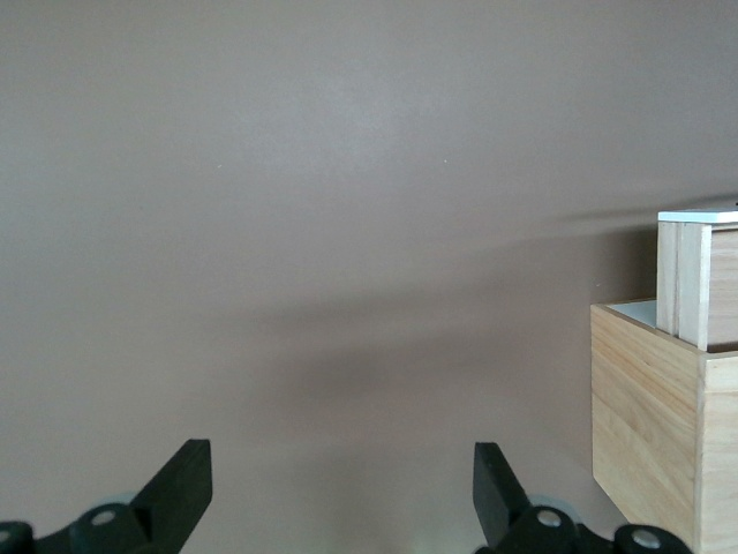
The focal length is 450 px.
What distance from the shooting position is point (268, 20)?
0.51 meters

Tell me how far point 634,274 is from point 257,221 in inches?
19.18

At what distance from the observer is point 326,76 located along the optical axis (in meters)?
0.52

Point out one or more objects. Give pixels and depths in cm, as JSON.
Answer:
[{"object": "drawer", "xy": [692, 278], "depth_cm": 42.1}]

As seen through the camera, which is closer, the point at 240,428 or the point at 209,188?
the point at 209,188

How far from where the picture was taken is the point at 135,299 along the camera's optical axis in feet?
1.85

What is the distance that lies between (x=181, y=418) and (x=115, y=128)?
1.229 feet

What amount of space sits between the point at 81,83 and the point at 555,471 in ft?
2.58

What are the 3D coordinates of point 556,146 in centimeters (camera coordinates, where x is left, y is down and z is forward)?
(-22.4, -16.6, 54.2)

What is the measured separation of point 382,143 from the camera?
1.756 feet

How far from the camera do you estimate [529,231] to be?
56.2 centimetres

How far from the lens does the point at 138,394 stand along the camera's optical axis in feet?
1.93

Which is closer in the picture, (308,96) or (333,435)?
(308,96)

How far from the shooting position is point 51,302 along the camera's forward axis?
562 mm

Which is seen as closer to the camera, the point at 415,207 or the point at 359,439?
the point at 415,207

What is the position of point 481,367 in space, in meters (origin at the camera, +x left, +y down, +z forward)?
(-0.145, 0.114, 0.595)

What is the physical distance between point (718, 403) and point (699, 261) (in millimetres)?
129

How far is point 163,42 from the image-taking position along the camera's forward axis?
50.6 centimetres
